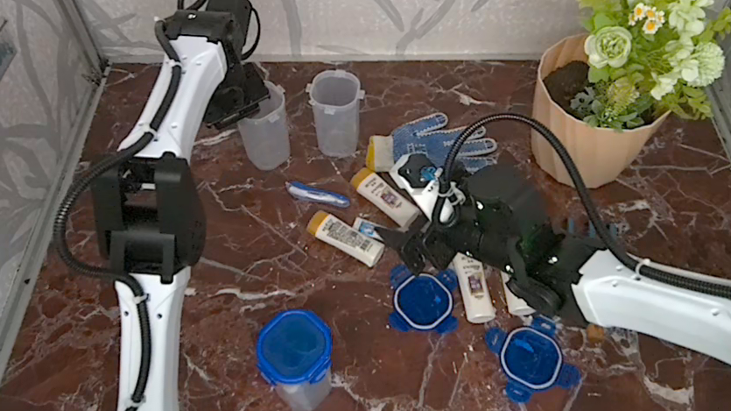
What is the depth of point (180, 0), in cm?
95.6
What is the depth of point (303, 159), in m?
1.090
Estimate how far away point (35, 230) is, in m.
1.061
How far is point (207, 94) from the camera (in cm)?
73.0
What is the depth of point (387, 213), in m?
1.004
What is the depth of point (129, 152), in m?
0.635
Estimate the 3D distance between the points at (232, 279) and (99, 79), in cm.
54.1
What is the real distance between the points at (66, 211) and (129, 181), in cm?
10.6
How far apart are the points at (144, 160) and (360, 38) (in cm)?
66.7
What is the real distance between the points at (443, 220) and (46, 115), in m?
0.756
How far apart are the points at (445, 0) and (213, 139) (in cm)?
48.5
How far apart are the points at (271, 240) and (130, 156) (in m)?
0.414
